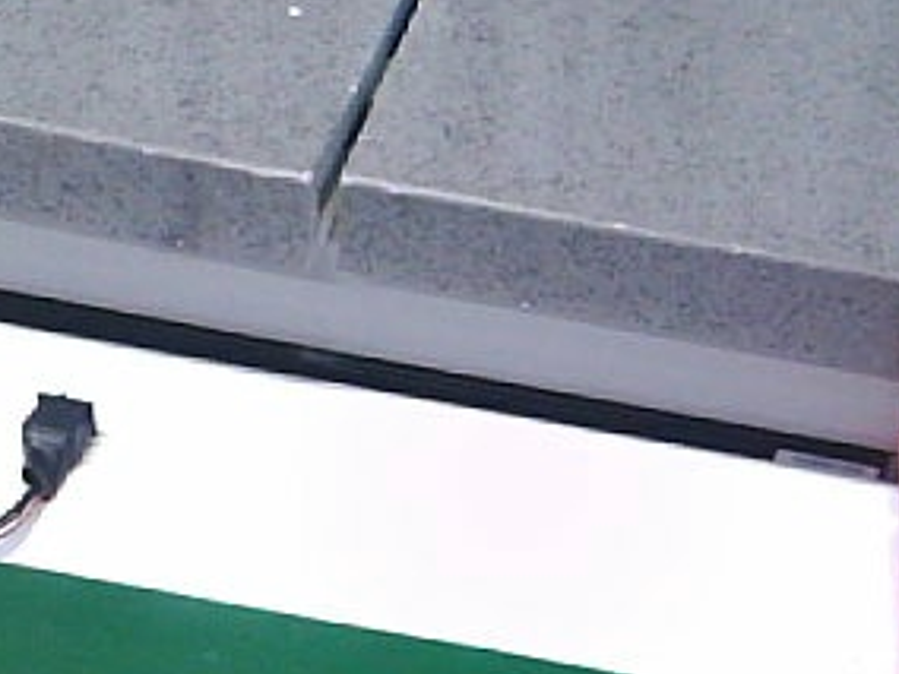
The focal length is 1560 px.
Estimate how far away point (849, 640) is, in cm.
52.5
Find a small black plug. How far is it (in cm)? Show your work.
Location: (61, 422)
Opposite edges: (25, 483), (77, 400)
Size in pixels = √((77 − 25)² + (483 − 400)²) = 98 px
Real size ≈ 3.6 cm
Depth = focal length × real size ÷ size in pixels = 1560 × 3.6 ÷ 98 = 57.3 cm
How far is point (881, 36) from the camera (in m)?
0.638
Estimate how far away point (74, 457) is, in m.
0.547
